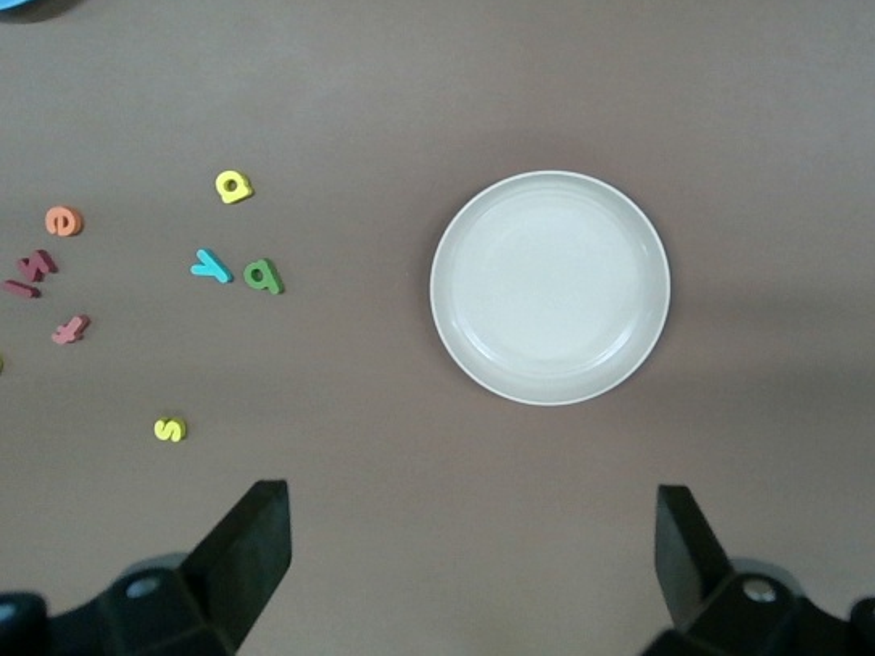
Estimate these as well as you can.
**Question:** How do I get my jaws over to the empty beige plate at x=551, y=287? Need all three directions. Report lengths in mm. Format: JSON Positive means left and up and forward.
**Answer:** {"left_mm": -42, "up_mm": 3, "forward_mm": 374}

